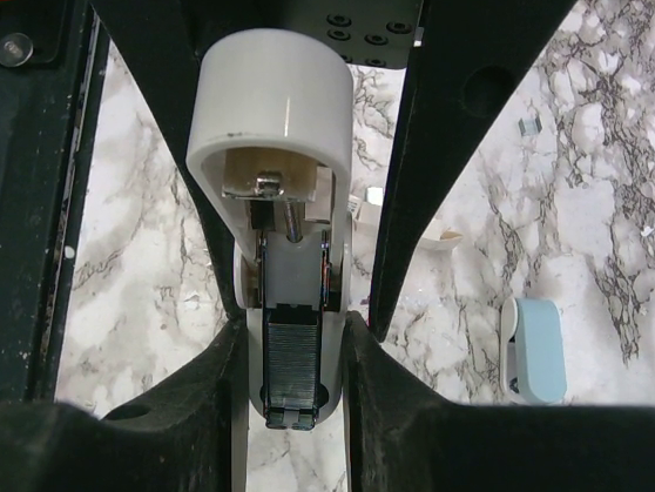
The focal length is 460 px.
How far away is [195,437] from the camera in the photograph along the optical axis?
62mm

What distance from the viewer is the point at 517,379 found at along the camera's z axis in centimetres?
28.7

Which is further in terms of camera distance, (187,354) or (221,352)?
(187,354)

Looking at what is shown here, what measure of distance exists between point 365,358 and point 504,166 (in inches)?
10.65

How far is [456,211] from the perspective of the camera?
0.324 metres

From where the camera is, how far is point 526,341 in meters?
0.265

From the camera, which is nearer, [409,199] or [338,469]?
[409,199]

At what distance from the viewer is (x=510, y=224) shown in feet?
1.049

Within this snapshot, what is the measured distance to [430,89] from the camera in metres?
0.080

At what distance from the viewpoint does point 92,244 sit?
0.328m

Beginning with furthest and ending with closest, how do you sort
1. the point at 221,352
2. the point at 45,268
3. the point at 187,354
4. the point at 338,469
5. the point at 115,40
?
the point at 45,268 > the point at 187,354 > the point at 338,469 > the point at 221,352 > the point at 115,40

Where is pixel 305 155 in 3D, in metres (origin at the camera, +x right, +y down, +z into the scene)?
(-0.004, -0.015, 0.079)

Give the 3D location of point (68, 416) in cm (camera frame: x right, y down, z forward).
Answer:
(-2.2, 1.5, 3.8)

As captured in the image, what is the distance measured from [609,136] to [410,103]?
1.038ft

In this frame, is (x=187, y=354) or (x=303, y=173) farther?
(x=187, y=354)

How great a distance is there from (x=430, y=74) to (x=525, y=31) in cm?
1.5

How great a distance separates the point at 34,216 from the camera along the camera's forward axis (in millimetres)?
335

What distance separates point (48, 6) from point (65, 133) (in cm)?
11.1

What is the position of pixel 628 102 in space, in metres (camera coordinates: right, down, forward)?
(0.220, -0.105, 0.339)

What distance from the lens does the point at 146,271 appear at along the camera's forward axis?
0.322 metres

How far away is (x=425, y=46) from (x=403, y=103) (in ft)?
0.045

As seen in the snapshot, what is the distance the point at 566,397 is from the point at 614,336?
52mm

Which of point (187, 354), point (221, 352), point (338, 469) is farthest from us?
point (187, 354)
